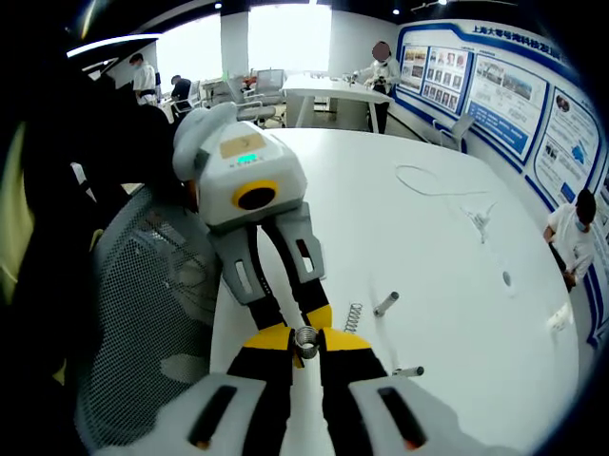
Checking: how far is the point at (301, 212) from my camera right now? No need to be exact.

~16 cm

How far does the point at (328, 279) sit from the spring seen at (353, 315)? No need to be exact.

~7 cm

